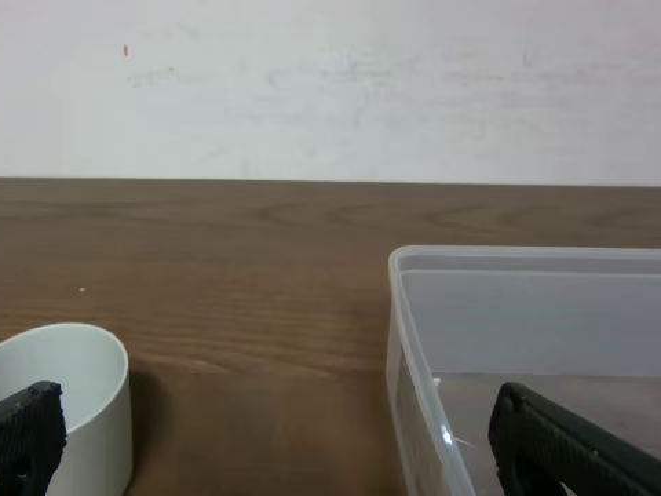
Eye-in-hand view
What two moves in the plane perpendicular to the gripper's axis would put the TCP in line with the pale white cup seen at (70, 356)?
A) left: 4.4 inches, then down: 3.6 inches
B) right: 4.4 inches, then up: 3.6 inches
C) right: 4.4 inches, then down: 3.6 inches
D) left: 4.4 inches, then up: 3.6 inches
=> A
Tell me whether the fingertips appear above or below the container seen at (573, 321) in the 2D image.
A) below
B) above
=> A
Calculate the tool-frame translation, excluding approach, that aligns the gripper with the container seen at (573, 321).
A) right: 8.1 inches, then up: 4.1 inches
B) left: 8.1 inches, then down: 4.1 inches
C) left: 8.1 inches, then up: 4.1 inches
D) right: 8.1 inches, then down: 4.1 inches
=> D
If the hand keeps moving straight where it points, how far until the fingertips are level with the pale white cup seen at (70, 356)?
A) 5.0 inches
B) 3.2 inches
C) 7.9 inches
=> A
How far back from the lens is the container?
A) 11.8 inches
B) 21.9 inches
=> A
